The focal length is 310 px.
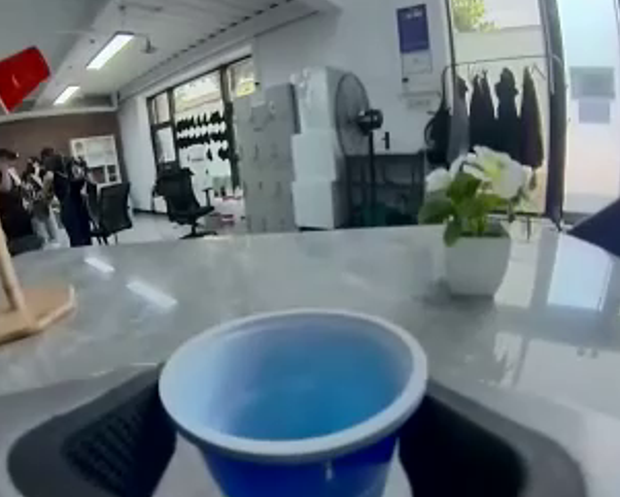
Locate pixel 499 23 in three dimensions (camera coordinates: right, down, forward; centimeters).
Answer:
(186.2, -210.3, 229.2)

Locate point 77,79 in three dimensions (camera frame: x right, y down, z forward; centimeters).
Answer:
(-363.6, -258.6, 368.4)

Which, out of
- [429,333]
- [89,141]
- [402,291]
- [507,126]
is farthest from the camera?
[89,141]

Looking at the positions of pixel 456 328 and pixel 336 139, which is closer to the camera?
pixel 456 328

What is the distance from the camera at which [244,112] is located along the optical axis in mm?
3449

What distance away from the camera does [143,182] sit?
4.926 meters

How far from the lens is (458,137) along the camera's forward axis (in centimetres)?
252.0

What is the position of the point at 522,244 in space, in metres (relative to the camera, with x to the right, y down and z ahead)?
(0.342, -0.001, 0.452)

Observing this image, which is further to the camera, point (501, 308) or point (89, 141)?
point (89, 141)

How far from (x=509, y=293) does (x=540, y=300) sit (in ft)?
0.114

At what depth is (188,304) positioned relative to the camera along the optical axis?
36.0 cm

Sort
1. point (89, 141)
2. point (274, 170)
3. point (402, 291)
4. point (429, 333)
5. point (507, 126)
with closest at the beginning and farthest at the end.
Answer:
point (429, 333) → point (402, 291) → point (507, 126) → point (274, 170) → point (89, 141)

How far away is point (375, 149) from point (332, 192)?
66.9cm

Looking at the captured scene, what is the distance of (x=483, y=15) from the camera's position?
7.660ft

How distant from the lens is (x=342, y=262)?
1.481 ft

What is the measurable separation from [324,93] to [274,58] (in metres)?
1.151

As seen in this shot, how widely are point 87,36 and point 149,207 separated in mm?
3106

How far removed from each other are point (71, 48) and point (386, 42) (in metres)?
3.671

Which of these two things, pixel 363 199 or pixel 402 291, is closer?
pixel 402 291

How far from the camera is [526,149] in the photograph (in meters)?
2.162

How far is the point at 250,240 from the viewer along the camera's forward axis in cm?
58.9

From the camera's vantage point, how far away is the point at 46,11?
195.1 cm

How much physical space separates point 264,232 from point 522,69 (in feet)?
10.655
